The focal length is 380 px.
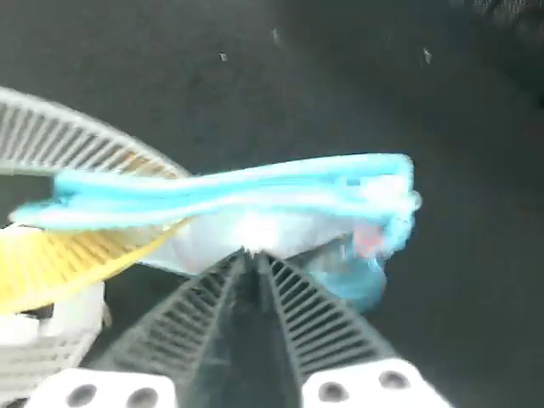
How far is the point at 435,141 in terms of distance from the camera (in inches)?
16.59

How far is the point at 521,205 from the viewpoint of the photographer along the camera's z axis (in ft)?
1.326

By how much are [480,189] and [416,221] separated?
84mm

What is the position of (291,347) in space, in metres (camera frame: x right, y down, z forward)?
(0.006, 0.034, 0.089)

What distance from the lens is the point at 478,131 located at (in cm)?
43.3

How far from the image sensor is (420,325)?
34.5 cm

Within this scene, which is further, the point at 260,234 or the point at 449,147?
the point at 449,147

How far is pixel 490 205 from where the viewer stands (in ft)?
1.311

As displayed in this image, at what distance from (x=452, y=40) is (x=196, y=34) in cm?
31.2

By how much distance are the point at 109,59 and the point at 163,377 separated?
410mm

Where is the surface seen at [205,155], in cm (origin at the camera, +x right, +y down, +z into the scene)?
(-6.2, -4.4, 38.2)

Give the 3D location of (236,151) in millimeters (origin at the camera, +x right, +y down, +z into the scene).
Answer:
(-31, -49, 388)

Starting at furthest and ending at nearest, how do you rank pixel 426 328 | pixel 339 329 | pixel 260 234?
pixel 426 328
pixel 260 234
pixel 339 329

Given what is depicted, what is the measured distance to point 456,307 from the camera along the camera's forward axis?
13.99 inches

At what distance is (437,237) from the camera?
37.9 cm

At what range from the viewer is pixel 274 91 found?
421 millimetres

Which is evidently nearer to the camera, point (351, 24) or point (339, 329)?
point (339, 329)

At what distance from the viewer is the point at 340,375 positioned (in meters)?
0.079

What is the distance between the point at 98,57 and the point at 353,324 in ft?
1.364

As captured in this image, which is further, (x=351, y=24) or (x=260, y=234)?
(x=351, y=24)

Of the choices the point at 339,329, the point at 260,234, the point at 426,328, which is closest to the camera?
the point at 339,329

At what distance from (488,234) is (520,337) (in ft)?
0.325

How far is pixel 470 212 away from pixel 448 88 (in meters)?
0.152
